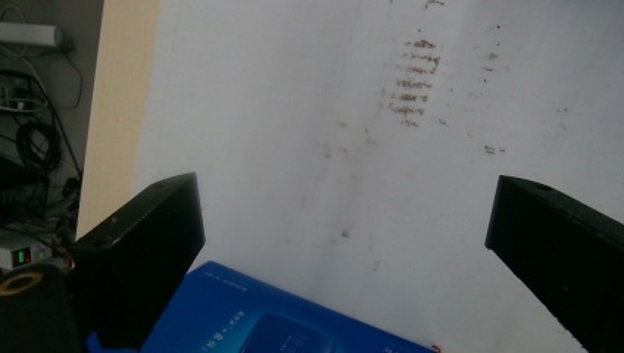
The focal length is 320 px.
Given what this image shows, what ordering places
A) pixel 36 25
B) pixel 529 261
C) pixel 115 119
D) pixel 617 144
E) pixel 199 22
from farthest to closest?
pixel 36 25 > pixel 115 119 > pixel 199 22 > pixel 617 144 > pixel 529 261

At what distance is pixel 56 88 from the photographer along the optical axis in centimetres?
126.1

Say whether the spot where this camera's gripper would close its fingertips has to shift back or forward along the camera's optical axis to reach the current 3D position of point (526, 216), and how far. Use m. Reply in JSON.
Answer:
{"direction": "back", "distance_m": 0.031}

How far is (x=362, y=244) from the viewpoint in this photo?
29.8 centimetres

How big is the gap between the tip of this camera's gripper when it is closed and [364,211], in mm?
188

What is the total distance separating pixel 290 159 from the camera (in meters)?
0.307

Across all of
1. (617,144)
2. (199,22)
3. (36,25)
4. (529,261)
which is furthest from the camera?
(36,25)

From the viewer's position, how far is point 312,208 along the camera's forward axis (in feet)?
1.008

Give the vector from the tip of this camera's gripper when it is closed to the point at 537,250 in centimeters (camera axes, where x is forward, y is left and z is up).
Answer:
(-3.4, -4.6, -1.2)

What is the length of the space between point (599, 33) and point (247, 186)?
313mm

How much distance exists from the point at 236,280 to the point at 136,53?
0.269m

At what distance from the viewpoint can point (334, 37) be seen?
0.284 metres

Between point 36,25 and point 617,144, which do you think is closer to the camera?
point 617,144

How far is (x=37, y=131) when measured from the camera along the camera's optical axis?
4.145 ft

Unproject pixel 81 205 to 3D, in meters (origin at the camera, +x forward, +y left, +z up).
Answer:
(0.395, 0.286, -0.036)

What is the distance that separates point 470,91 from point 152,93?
311mm

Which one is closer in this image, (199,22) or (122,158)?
(199,22)

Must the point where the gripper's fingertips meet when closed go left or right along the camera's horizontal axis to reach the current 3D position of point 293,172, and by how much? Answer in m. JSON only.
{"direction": "left", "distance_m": 0.027}

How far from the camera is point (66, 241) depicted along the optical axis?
1239 mm

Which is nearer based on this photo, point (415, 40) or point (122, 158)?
point (415, 40)

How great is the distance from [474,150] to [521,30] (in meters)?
0.099

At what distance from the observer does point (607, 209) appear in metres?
0.246

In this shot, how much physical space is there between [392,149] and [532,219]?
206 millimetres

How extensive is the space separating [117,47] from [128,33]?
0.92 inches

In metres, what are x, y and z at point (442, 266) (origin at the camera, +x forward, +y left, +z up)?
(0.282, -0.117, -0.081)

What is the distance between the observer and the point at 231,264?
33.7 centimetres

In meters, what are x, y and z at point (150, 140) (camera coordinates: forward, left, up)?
(0.346, 0.174, 0.039)
